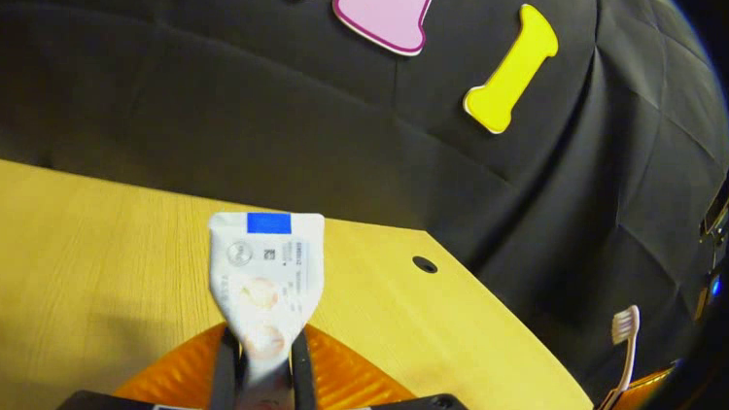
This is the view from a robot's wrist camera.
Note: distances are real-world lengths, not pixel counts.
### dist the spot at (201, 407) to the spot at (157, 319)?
18.1 centimetres

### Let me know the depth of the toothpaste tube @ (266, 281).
11.4 centimetres

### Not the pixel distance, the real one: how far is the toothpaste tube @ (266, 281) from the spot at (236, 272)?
1.2 centimetres

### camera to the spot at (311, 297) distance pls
11.9 centimetres

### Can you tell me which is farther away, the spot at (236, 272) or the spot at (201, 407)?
the spot at (236, 272)

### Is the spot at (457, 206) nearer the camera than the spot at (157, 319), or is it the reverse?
the spot at (157, 319)

